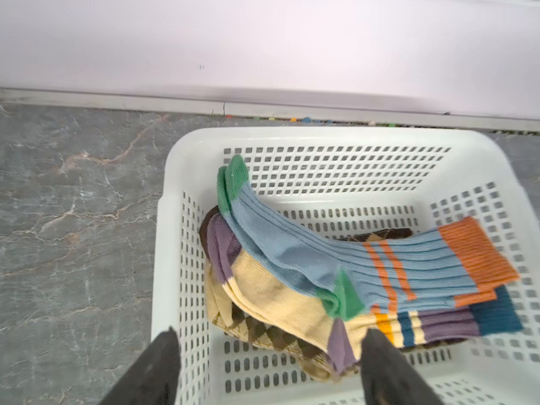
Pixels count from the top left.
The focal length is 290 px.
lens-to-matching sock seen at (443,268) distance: 30.9 centimetres
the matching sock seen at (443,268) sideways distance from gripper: 19.0 centimetres to the right
